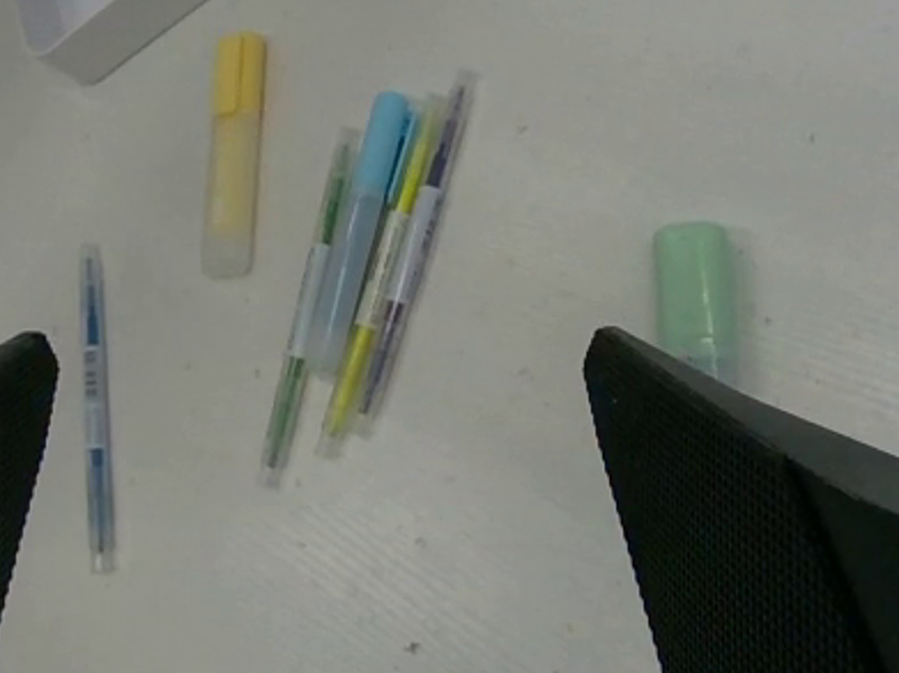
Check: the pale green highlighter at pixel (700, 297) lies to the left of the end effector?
No
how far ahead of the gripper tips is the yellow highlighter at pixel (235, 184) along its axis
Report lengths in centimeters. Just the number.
19.3
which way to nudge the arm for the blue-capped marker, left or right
right
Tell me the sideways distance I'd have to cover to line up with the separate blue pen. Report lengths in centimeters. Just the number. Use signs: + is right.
-10.5
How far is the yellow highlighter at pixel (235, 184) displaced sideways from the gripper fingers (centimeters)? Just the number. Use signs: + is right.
-4.1
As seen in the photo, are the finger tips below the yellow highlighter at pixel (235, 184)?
Yes
